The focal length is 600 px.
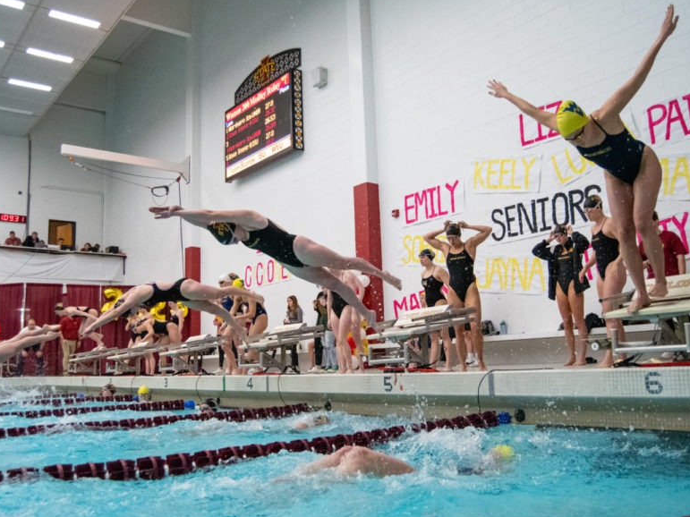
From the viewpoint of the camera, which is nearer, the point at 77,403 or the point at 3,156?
the point at 77,403

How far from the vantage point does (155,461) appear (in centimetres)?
350

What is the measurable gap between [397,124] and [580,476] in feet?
23.7

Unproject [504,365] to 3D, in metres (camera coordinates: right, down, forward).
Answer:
(1.97, 1.32, 7.50)

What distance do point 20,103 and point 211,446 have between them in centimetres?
1519

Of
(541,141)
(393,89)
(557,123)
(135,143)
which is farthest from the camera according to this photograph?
(135,143)

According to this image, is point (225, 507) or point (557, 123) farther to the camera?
point (557, 123)

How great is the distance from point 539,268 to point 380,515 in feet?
17.5

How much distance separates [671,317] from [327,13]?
8470mm

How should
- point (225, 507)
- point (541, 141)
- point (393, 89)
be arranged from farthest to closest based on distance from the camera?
point (393, 89) > point (541, 141) > point (225, 507)

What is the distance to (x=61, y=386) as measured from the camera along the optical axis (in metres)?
11.7

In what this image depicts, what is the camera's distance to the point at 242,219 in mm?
4555

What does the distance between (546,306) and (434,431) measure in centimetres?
370

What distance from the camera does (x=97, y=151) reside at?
13.5 metres

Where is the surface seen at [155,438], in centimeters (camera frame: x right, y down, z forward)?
(-159, 151, 496)

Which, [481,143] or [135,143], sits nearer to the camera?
[481,143]

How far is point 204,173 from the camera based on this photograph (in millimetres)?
14364

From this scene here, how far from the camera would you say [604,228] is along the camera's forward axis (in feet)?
17.1

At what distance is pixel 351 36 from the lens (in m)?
10.2

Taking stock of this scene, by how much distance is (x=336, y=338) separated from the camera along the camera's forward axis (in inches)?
288

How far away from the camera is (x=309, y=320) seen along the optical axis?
1086 cm

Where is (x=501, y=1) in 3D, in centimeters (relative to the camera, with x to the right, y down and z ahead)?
(210, -346, 814)

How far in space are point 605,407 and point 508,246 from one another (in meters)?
3.92
